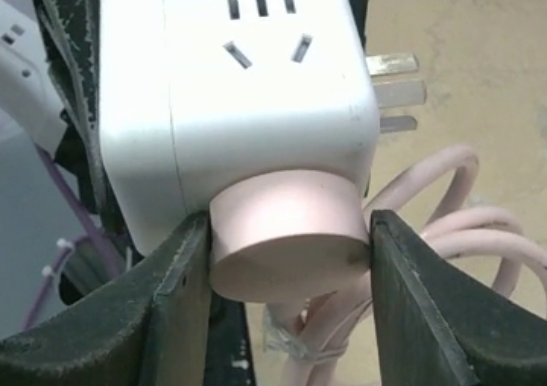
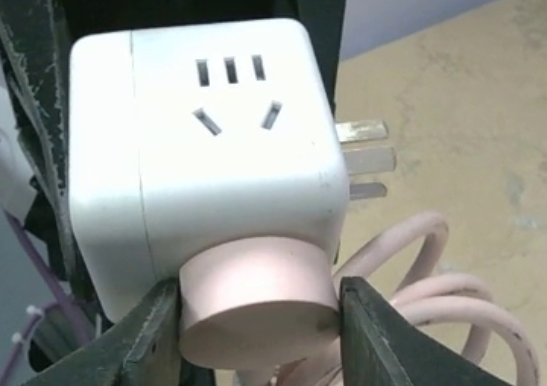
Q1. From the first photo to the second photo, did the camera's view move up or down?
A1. up

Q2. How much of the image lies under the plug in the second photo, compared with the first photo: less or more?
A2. less

